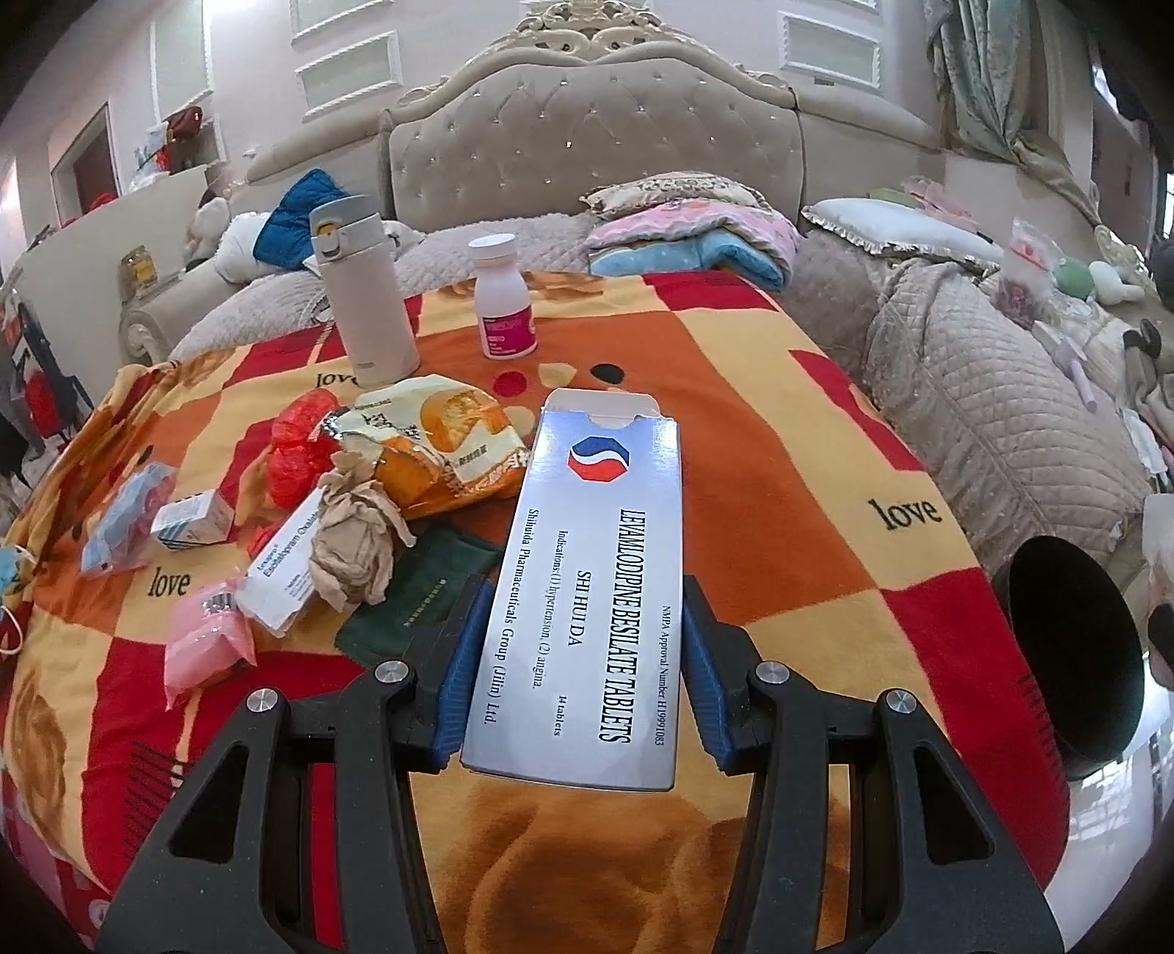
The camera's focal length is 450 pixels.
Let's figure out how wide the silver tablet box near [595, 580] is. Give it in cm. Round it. 5
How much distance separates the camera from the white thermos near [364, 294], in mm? 322
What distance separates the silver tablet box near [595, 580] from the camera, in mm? 108
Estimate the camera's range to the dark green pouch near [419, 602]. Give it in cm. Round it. 21
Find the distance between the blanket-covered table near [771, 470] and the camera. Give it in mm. 258
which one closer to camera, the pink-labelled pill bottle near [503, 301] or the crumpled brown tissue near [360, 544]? crumpled brown tissue
